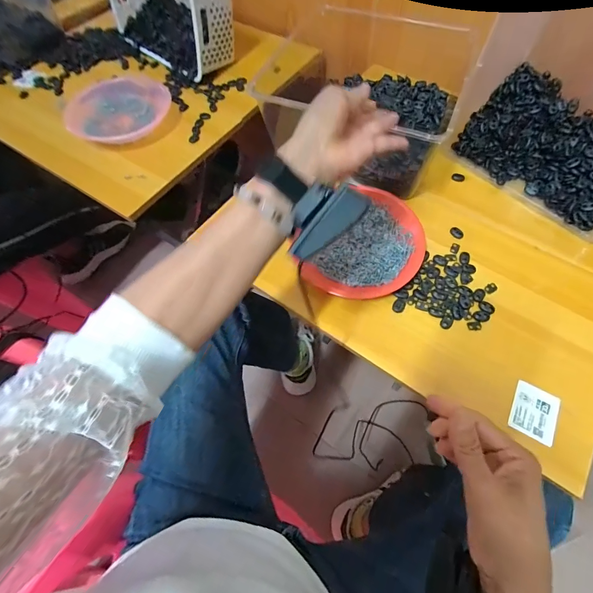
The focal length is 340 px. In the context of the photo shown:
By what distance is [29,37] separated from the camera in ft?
2.538

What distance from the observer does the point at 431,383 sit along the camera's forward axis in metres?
0.422

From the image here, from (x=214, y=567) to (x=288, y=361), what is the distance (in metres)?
0.515

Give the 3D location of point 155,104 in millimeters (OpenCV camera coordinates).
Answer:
(-274, -378, 653)

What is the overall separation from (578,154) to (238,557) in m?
0.698

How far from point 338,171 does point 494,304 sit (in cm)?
31.6

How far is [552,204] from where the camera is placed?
495 mm

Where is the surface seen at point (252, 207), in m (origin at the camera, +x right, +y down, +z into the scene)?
(-0.034, -0.071, 0.261)

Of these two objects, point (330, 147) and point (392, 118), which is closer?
point (330, 147)

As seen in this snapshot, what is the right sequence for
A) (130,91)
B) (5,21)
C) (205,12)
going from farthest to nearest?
(5,21) → (130,91) → (205,12)

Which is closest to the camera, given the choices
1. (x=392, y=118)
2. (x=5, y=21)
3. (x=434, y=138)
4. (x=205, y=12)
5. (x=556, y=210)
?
(x=392, y=118)

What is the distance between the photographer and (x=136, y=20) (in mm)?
748

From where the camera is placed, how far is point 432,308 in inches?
17.97

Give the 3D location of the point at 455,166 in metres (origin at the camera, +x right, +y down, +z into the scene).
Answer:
(0.280, -0.227, 0.552)

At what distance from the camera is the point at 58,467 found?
0.200 m

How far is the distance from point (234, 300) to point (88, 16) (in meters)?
1.000

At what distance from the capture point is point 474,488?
0.255 metres

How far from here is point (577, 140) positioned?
0.492 meters

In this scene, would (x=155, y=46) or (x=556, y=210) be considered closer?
(x=556, y=210)

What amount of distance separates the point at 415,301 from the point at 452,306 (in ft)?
0.164

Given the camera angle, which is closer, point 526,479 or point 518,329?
point 526,479

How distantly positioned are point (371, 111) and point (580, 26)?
0.410 meters

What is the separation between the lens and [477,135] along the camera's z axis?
1.766 ft
